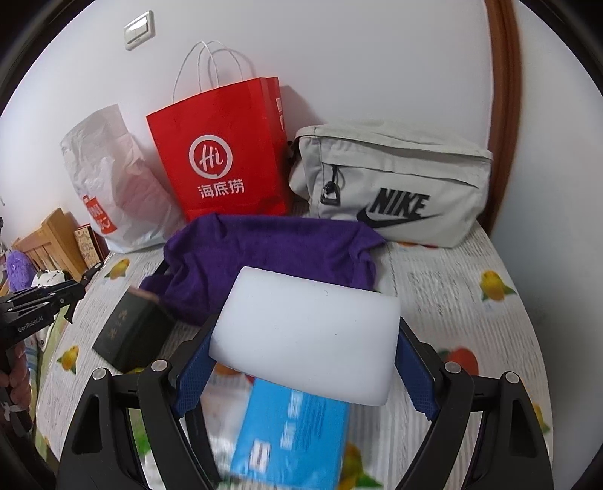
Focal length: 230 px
Input: Distance of the dark rectangular box located at (130, 331) from the lens, in m? A rough figure will do. Answer in a sentence.
Output: The dark rectangular box located at (130, 331) sits 0.22 m from the camera.
Input: What's the depth of the crumpled purple fabric towel located at (264, 252) in this frame, in m? A rough figure will do. Answer in a sentence.
Output: The camera's distance to the crumpled purple fabric towel located at (264, 252) comes out to 0.39 m.
Input: For this photo, is the blue tissue pack located at (290, 434) or the spot at (278, 364) closer to the camera? Answer in a sentence.
Output: Measured from the camera, the closer of the blue tissue pack located at (290, 434) and the spot at (278, 364) is the spot at (278, 364).
Input: Nearer to camera: the spot at (487, 226), or the white rectangular foam sponge located at (307, 335)? Answer in a sentence.
Output: Depth-wise, of the spot at (487, 226) and the white rectangular foam sponge located at (307, 335), the nearer is the white rectangular foam sponge located at (307, 335).
Input: what depth is the spot at (440, 105) at
Give it in m. A rough figure will do. Answer in a sentence.
Output: The z-distance from the camera to the spot at (440, 105) is 0.36 m.
Input: Say the depth of the spot at (291, 404). Give it in m. A rough figure will do. Answer in a sentence.
Output: In camera coordinates, the spot at (291, 404) has a depth of 0.16 m.
